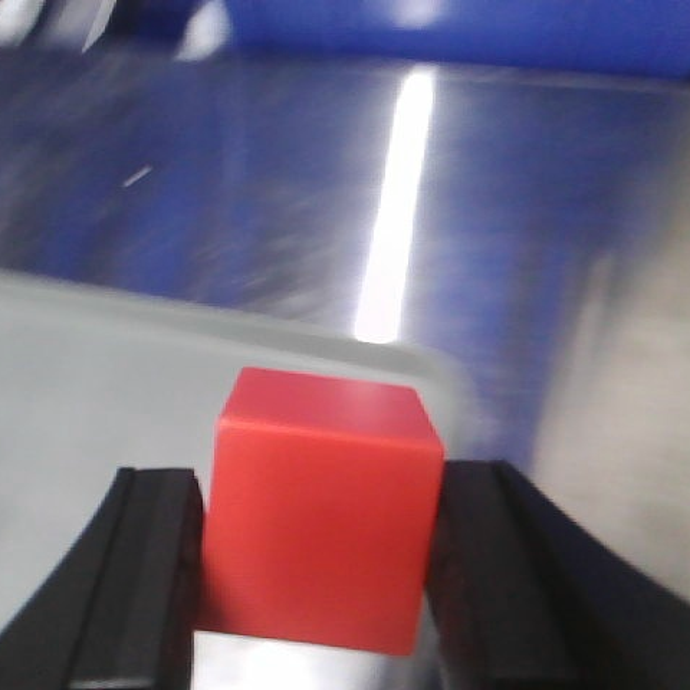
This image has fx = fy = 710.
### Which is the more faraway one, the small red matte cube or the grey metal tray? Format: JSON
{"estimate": "grey metal tray"}

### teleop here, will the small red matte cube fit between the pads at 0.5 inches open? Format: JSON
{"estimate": false}

